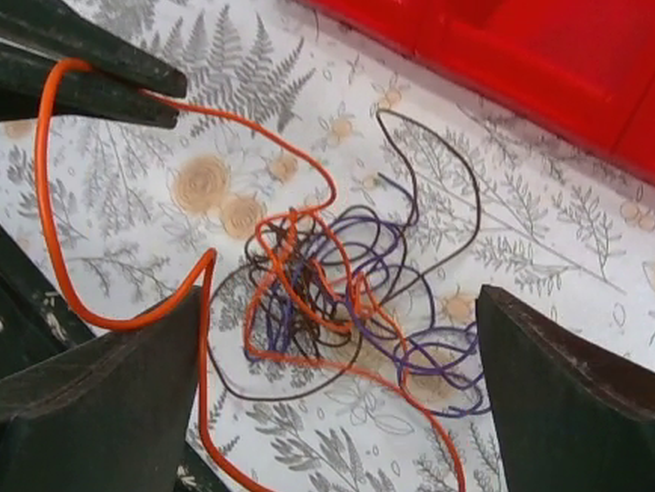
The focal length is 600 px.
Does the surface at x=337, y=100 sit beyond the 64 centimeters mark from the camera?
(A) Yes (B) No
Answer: (B)
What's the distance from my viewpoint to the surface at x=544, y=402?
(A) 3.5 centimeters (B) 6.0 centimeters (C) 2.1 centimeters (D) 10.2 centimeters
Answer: (D)
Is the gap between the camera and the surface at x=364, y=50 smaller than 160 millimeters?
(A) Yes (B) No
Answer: (B)
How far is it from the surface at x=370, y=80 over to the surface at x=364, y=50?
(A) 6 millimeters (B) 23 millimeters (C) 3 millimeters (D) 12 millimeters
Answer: (B)
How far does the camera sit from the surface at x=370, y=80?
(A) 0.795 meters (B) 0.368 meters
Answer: (B)
